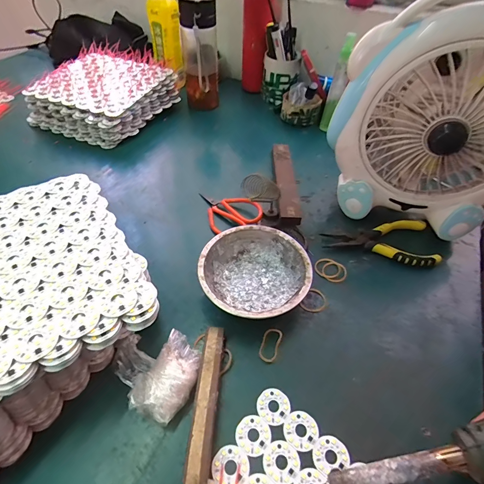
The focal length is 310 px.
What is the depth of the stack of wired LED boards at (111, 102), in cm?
64.3
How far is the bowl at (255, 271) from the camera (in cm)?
36.3
